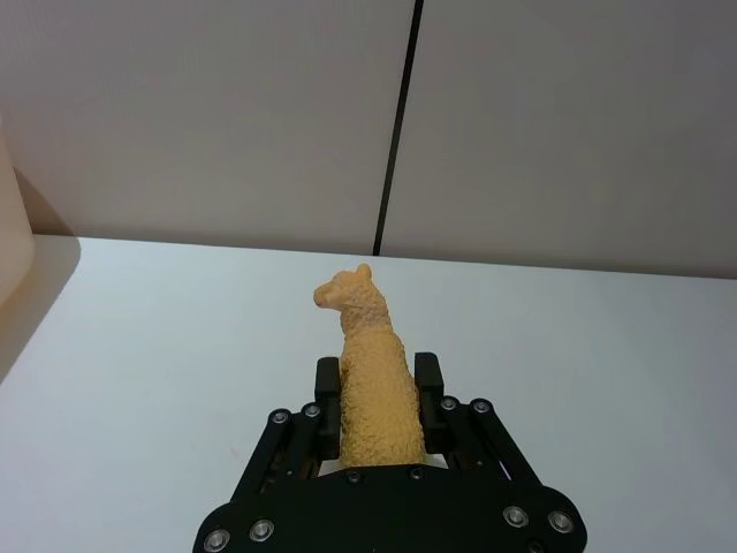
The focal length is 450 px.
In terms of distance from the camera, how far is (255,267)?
282mm

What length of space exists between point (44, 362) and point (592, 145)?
1.099 feet

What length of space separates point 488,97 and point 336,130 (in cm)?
9.3

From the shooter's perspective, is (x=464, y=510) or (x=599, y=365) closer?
(x=464, y=510)

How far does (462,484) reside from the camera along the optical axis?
117 mm

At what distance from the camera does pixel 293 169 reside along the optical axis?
283 mm

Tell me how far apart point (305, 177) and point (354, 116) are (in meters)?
0.049

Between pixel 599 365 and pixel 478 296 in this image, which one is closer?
pixel 599 365

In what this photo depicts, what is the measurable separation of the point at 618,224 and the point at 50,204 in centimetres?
39.0

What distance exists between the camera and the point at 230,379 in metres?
0.221

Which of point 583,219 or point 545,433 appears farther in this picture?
point 583,219

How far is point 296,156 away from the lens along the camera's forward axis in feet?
0.913

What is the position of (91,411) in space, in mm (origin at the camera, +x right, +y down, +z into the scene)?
(-123, 60, 197)

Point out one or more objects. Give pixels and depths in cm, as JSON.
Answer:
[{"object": "yellow llama toy", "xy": [371, 356], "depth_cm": 16.3}]

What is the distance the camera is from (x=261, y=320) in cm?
25.2

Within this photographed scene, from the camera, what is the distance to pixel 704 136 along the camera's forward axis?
11.73 inches

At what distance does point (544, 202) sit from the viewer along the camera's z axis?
0.319 metres

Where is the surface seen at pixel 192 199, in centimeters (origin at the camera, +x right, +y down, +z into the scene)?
(-11.3, -4.8, 28.7)
